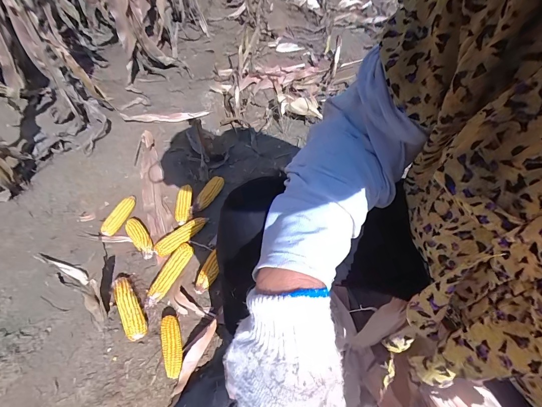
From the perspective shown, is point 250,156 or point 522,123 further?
point 250,156

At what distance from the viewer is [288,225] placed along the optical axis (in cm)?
27.1

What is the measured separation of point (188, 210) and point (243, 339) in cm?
70.4

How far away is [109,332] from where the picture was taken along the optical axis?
691mm

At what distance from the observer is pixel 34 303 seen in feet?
2.392

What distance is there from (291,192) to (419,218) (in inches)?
5.69

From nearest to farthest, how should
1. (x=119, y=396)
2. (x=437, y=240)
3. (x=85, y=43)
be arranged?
(x=437, y=240) < (x=119, y=396) < (x=85, y=43)

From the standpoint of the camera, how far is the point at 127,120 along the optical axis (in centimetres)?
123.5

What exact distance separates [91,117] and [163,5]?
1.020 m

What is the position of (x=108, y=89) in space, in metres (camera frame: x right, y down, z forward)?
(-0.744, -0.520, 1.343)

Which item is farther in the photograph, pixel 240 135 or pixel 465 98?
pixel 240 135

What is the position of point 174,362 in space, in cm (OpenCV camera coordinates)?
(-20.7, 34.1, 62.9)

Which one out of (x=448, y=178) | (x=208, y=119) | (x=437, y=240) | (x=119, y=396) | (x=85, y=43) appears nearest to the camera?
(x=448, y=178)

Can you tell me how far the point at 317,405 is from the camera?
0.715 feet

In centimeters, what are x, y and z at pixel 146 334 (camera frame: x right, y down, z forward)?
(-28.8, 30.0, 67.5)

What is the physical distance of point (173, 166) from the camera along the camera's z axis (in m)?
1.103

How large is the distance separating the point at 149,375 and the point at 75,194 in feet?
2.111

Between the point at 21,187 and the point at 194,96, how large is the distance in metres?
0.803

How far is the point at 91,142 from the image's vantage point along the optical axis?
1060 mm

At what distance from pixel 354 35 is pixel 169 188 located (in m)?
1.887

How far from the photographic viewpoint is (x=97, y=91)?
115.0 cm

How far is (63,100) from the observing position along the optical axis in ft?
3.598

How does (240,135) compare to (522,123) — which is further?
(240,135)
